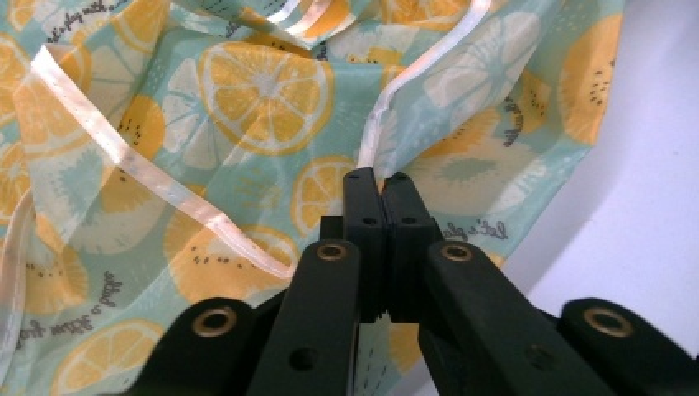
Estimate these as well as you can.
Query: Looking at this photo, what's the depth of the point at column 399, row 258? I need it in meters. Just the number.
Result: 0.083
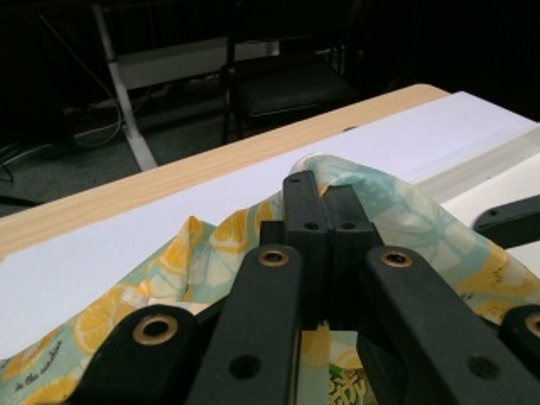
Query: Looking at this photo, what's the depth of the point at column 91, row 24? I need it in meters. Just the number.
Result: 1.625
